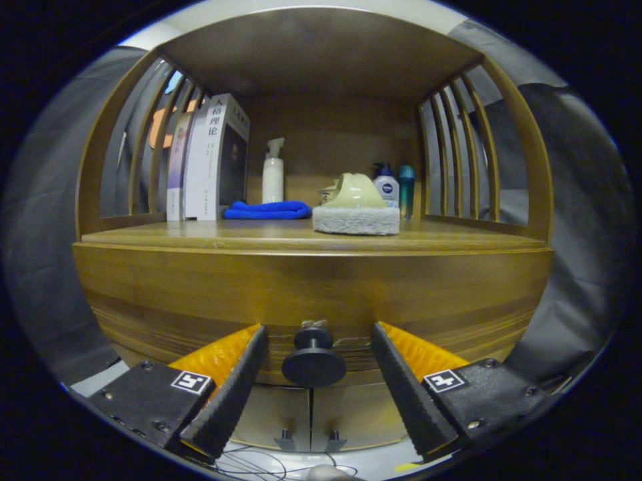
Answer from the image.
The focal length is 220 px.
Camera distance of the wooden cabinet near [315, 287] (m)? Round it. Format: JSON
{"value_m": 0.13}

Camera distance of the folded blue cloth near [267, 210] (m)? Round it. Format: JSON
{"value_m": 0.34}

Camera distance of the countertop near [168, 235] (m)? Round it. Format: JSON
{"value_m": 0.14}

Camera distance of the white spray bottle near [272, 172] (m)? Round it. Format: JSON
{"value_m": 0.43}

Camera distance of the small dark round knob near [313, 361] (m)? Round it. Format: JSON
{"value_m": 0.10}

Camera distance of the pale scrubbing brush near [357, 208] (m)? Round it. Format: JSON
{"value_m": 0.16}

